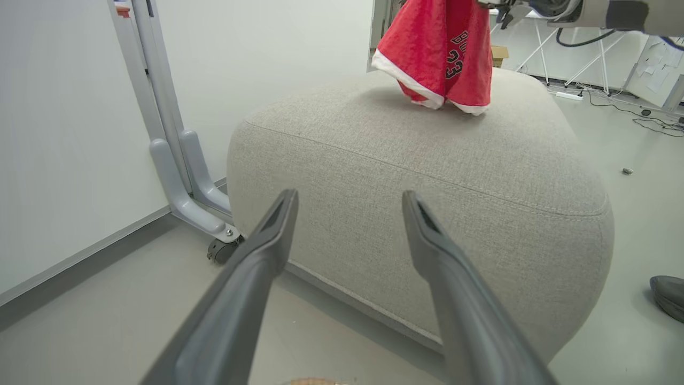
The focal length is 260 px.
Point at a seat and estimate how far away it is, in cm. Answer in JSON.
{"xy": [427, 161], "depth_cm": 30.7}
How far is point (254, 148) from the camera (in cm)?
39.9
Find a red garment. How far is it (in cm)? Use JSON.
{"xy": [438, 53], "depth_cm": 34.1}
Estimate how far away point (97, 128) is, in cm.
44.7
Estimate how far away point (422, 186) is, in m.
0.296
